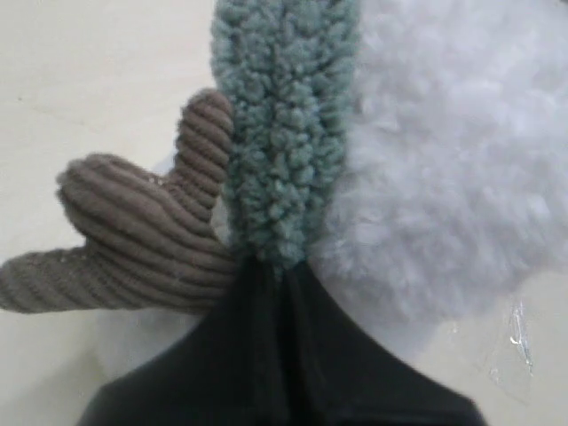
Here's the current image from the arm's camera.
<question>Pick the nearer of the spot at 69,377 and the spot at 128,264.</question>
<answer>the spot at 128,264</answer>
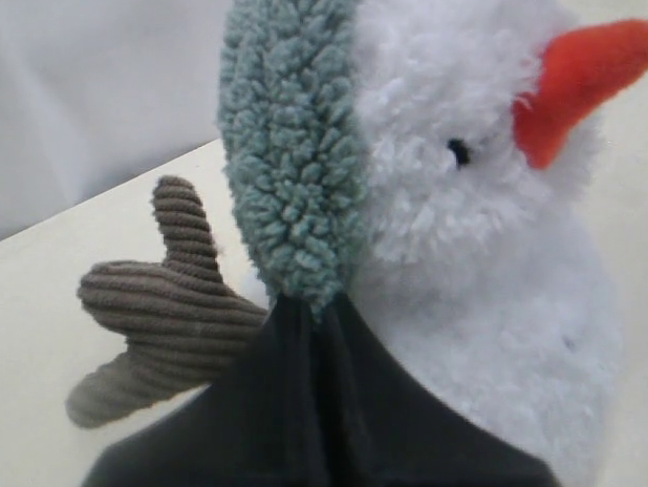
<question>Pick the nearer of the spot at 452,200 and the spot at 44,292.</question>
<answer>the spot at 452,200</answer>
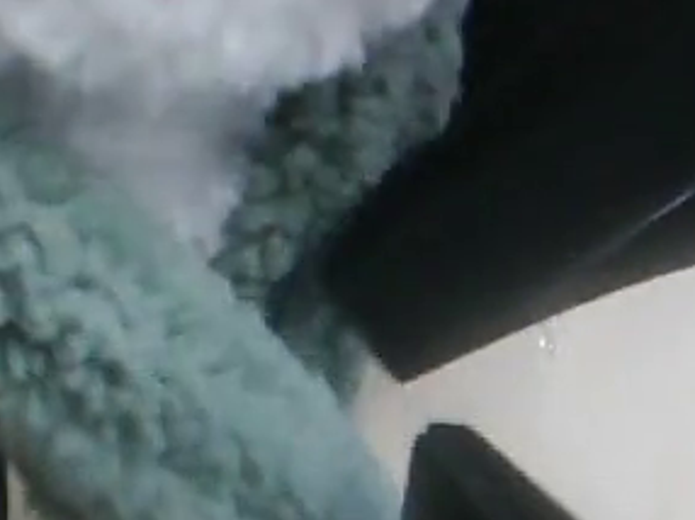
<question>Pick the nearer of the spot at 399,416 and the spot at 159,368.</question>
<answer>the spot at 159,368</answer>
